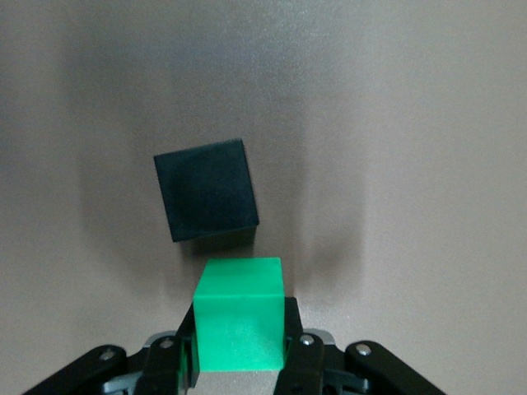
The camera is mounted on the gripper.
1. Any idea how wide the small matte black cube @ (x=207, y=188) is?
Best guess: 35mm.
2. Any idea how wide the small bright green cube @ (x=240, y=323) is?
Best guess: 34mm.
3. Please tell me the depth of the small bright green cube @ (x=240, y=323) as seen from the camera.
Looks like 120mm.
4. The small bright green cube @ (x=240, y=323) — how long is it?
48mm.
